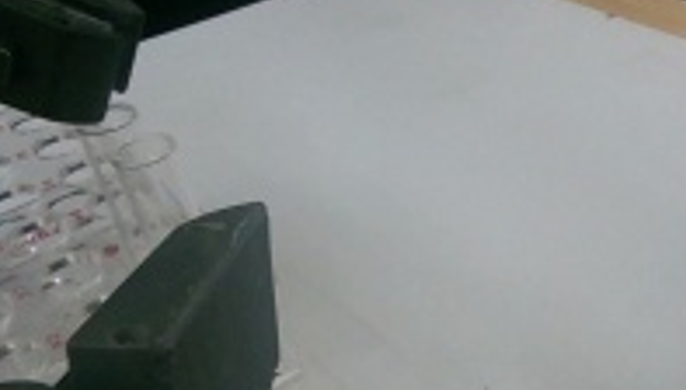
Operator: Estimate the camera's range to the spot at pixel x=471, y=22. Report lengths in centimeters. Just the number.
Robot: 49.9
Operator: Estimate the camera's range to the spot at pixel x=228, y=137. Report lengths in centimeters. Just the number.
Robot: 40.9
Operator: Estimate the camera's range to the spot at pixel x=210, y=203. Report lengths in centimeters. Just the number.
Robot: 35.9
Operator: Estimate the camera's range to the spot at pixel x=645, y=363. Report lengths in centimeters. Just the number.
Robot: 24.5
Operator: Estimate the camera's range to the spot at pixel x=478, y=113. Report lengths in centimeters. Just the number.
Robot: 40.1
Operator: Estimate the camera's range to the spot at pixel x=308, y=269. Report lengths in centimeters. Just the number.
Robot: 31.2
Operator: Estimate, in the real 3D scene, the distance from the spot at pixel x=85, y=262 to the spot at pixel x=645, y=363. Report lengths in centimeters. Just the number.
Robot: 17.9
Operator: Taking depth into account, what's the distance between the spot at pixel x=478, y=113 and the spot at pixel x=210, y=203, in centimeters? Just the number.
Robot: 14.6
